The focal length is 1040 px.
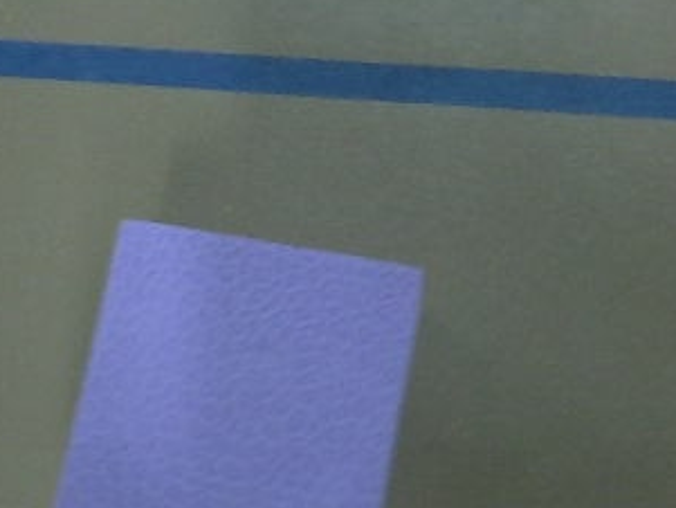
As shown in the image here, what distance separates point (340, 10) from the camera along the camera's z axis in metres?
0.271

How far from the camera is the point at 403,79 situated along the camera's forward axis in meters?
0.267

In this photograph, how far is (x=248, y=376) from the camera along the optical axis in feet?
0.641

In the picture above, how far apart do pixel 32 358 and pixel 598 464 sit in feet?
0.466

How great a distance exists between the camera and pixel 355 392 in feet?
0.636

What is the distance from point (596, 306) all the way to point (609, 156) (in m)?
0.038

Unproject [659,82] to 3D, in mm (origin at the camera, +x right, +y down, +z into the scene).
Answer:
(81, -43, 263)

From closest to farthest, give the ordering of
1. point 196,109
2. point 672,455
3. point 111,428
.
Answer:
point 111,428, point 672,455, point 196,109

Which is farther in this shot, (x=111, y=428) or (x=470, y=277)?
(x=470, y=277)

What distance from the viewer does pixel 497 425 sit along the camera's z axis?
250 millimetres

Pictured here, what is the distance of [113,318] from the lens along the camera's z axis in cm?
19.9

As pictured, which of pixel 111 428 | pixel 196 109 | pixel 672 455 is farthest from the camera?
pixel 196 109

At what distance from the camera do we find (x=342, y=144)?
265mm

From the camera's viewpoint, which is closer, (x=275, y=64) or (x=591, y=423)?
(x=591, y=423)

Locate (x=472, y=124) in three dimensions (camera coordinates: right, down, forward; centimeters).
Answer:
(3.4, -3.3, 26.4)

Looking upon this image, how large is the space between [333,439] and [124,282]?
50 mm

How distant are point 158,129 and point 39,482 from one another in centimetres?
9.4

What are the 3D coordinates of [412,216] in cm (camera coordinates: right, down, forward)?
(1.9, -0.9, 26.1)

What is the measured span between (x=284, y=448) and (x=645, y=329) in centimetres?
10.6

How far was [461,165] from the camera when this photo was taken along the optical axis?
262 millimetres

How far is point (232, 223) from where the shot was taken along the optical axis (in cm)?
26.3

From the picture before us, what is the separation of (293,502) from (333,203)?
0.305 ft
